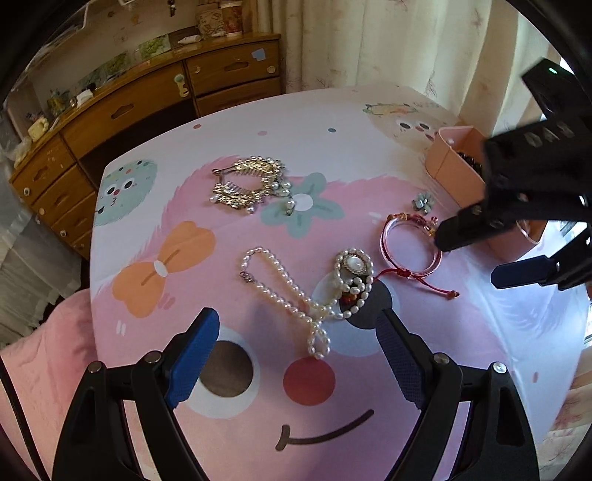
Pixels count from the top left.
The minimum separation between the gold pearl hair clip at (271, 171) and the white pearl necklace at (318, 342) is 5.2 centimeters.
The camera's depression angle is 59 degrees.
